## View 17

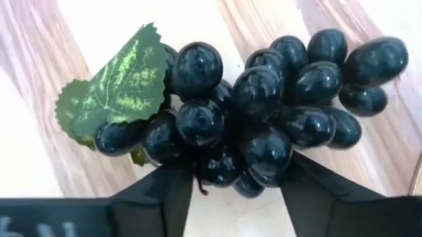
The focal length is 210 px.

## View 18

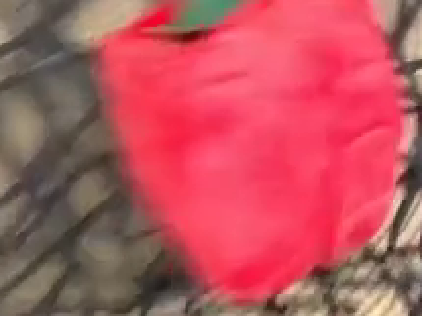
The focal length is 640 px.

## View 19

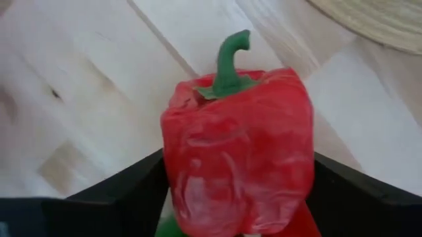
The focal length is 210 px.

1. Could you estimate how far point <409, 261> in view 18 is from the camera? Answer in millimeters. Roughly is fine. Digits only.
224
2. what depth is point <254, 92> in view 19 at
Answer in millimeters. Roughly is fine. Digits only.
80
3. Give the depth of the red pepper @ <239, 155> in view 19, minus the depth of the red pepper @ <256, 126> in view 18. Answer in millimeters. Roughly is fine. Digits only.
-81
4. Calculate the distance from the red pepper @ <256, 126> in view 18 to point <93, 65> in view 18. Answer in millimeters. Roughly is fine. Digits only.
85
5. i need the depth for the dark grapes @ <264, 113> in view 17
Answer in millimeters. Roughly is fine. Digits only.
80
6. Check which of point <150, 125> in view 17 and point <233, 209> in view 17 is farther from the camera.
point <233, 209> in view 17
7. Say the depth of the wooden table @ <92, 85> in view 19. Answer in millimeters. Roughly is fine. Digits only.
139
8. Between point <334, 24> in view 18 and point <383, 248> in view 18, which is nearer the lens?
point <334, 24> in view 18
